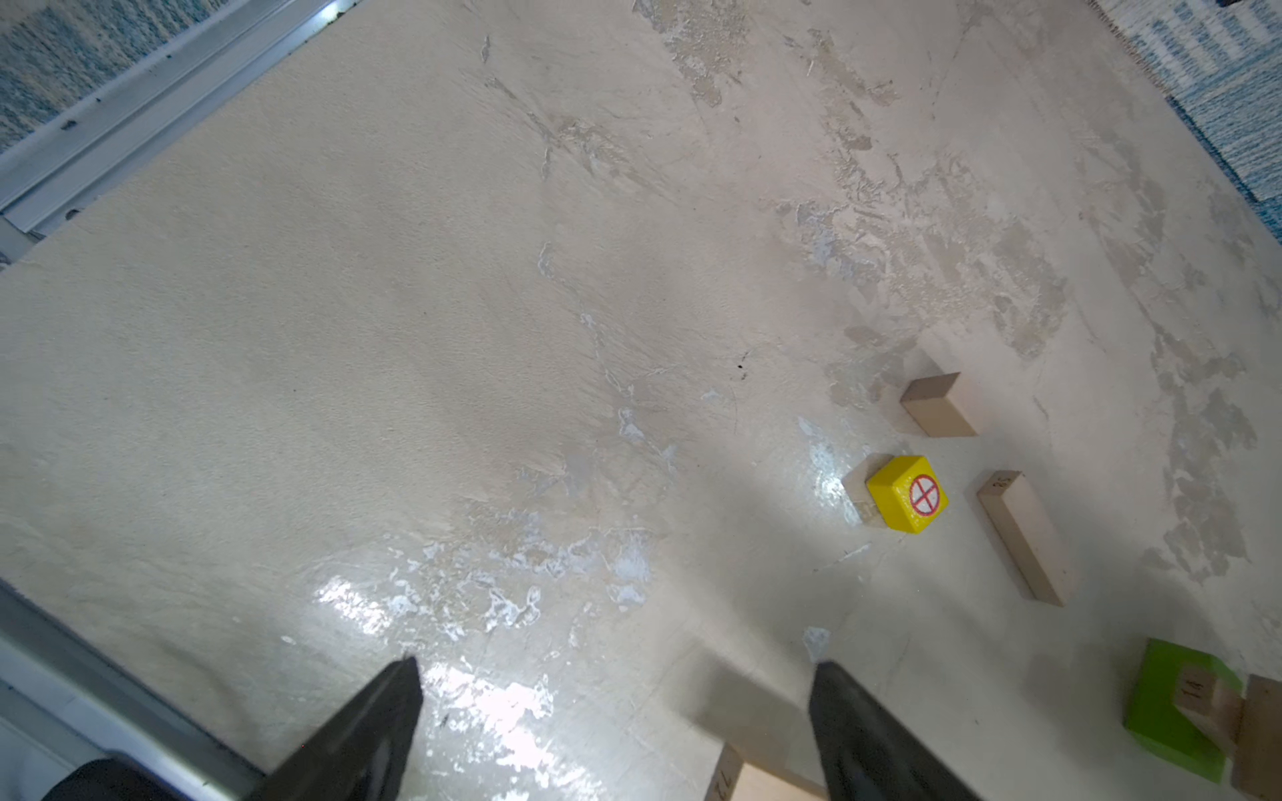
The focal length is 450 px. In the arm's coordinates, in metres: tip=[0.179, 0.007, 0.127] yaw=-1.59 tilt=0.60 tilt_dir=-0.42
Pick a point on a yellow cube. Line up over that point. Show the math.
Yellow cube: pixel (905, 490)
Where the gripper would land: (544, 522)
Gap right in the image ≈ 0.191 m
Gap up in the image ≈ 0.009 m
Image right, in the arm's axes = (cos(yaw), sin(yaw)) = (cos(-1.59), sin(-1.59)) = (-0.019, -1.000)
Image up, in the arm's axes = (-sin(yaw), cos(yaw)) = (1.000, -0.019)
Move = gap right × image right + gap up × image up = 0.191 × (-0.019, -1.000) + 0.009 × (1.000, -0.019) = (0.005, -0.191) m
Goal = tip + move = (0.179, 0.007) + (0.005, -0.191) = (0.184, -0.184) m
Distance to move = √(0.005² + (-0.191)²) = 0.191 m
Lined up already (within 0.02 m)? 0.191 ≥ 0.02, so no
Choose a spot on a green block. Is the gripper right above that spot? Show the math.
Green block: pixel (1146, 713)
Where the gripper would land: (544, 522)
Gap right in the image ≈ 0.376 m
Gap up in the image ≈ -0.129 m
Image right, in the arm's axes = (cos(yaw), sin(yaw)) = (cos(-1.59), sin(-1.59)) = (-0.019, -1.000)
Image up, in the arm's axes = (-sin(yaw), cos(yaw)) = (1.000, -0.019)
Move = gap right × image right + gap up × image up = 0.376 × (-0.019, -1.000) + (-0.129) × (1.000, -0.019) = (-0.136, -0.374) m
Goal = tip + move = (0.179, 0.007) + (-0.136, -0.374) = (0.043, -0.367) m
Distance to move = √((-0.136)² + (-0.374)²) = 0.398 m
Lined up (within 0.02 m)? 0.398 ≥ 0.02, so no
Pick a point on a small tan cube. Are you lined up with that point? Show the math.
Small tan cube: pixel (937, 398)
Where the gripper would land: (544, 522)
Gap right in the image ≈ 0.213 m
Gap up in the image ≈ 0.055 m
Image right, in the arm's axes = (cos(yaw), sin(yaw)) = (cos(-1.59), sin(-1.59)) = (-0.019, -1.000)
Image up, in the arm's axes = (-sin(yaw), cos(yaw)) = (1.000, -0.019)
Move = gap right × image right + gap up × image up = 0.213 × (-0.019, -1.000) + 0.055 × (1.000, -0.019) = (0.051, -0.214) m
Goal = tip + move = (0.179, 0.007) + (0.051, -0.214) = (0.230, -0.207) m
Distance to move = √(0.051² + (-0.214)²) = 0.220 m
Lined up (within 0.02 m)? 0.220 ≥ 0.02, so no
